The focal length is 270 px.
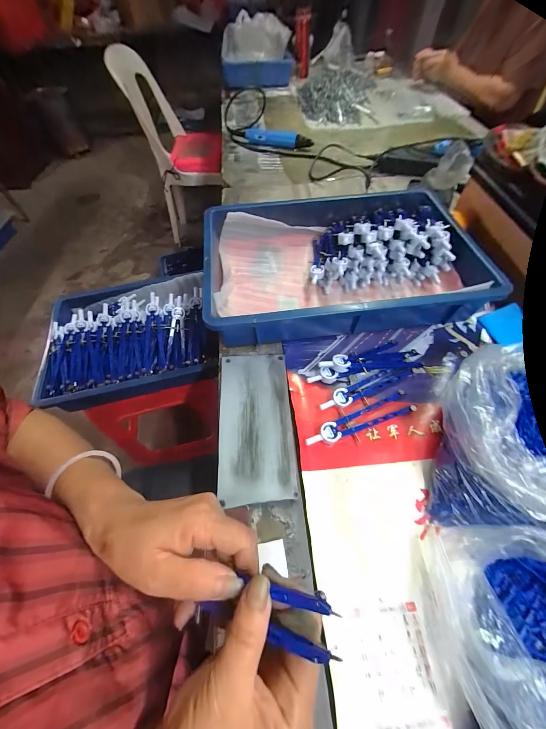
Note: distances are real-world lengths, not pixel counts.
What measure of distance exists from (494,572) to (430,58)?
1501 millimetres

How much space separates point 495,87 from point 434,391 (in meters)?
1.270

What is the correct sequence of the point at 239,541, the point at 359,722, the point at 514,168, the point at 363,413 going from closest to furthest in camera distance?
the point at 239,541 < the point at 359,722 < the point at 363,413 < the point at 514,168

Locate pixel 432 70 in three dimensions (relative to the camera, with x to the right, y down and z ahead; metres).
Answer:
(0.594, -1.093, 1.002)

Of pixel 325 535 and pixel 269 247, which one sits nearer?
pixel 325 535

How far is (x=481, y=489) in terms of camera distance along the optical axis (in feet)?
0.900

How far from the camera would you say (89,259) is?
1.549 meters

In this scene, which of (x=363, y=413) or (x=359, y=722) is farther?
(x=363, y=413)

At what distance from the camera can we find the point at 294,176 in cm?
73.2

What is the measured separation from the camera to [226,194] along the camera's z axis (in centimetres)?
69.5

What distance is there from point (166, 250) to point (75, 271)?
0.517 metres

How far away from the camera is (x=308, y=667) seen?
0.159 m

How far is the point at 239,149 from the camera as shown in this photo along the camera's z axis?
2.655ft

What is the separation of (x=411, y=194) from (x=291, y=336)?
1.232ft

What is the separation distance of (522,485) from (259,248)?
0.521 metres

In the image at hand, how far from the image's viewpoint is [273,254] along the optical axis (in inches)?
21.03

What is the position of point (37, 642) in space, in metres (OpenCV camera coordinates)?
(-0.134, 0.158, 0.153)

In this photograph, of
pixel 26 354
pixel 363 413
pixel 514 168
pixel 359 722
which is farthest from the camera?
pixel 26 354

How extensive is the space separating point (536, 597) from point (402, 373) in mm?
254

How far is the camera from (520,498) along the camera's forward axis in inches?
8.99

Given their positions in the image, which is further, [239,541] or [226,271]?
[226,271]

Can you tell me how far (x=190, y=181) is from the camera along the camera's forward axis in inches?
49.93

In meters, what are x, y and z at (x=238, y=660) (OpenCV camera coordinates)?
(-0.019, 0.165, 0.151)
